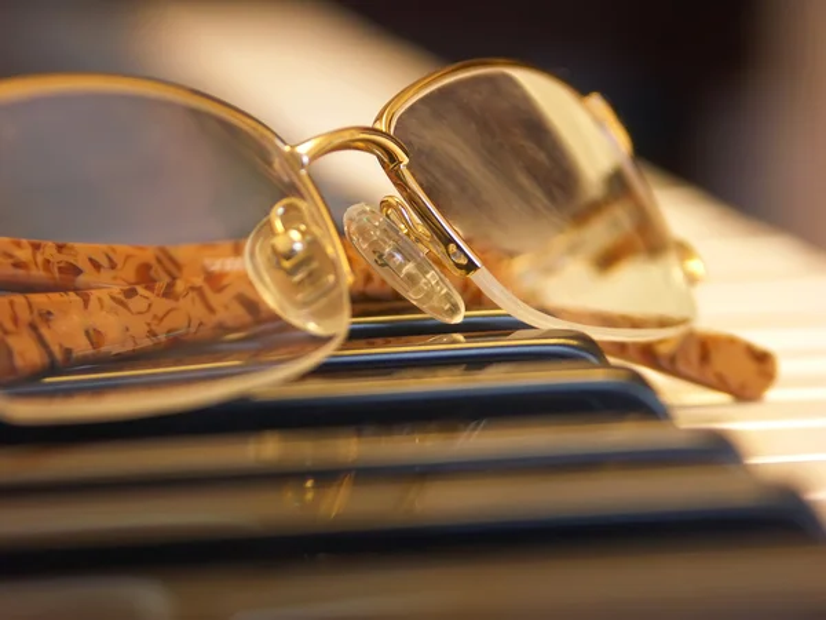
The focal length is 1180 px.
> For this image, determine the depth of the tinted lens located at (545, 196). Use inches. Answer in JSON.
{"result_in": 6.3}
> For this image, determine the depth of the nose pad located at (298, 270). Use inches. Answer in JSON.
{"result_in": 5.1}
> For this image, determine the depth of the spot at pixel (347, 166). Use inches. Answer in JSON.
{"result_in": 7.2}
> For this image, determine the depth of the spot at pixel (183, 482). Use inches. Answer in JSON.
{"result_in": 4.3}
